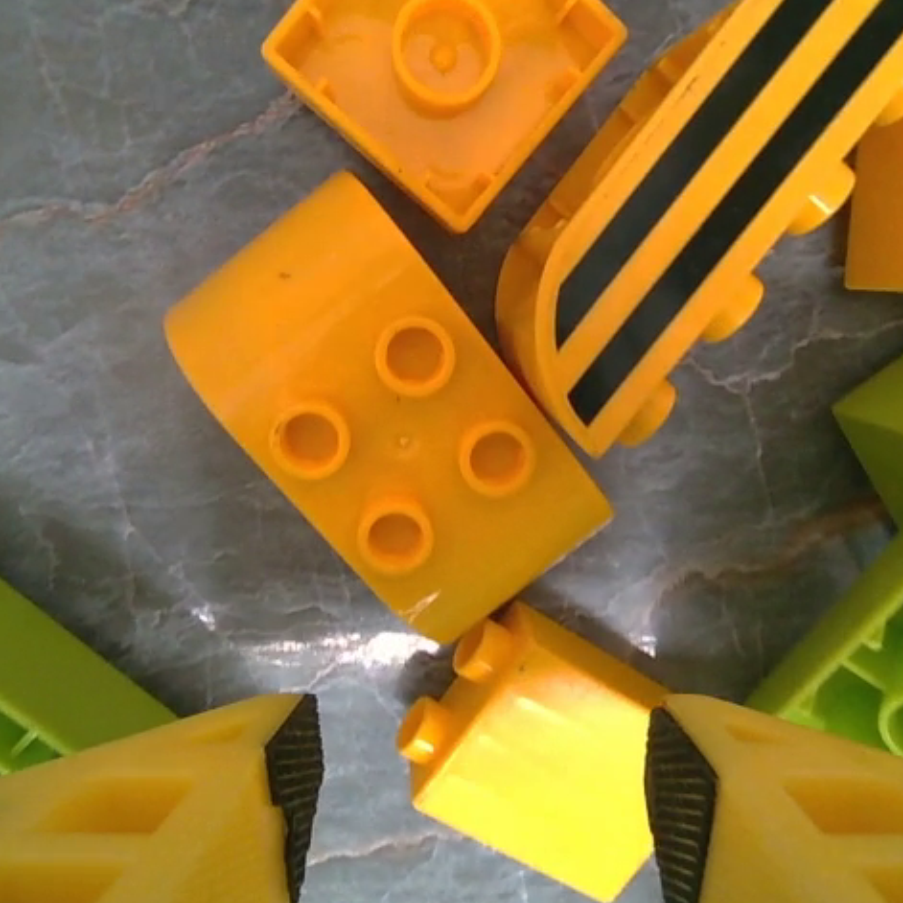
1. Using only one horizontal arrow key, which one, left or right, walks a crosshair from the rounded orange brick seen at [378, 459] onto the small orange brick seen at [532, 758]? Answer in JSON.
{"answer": "right"}
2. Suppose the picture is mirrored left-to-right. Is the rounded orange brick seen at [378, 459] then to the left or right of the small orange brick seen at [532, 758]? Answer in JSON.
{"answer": "right"}
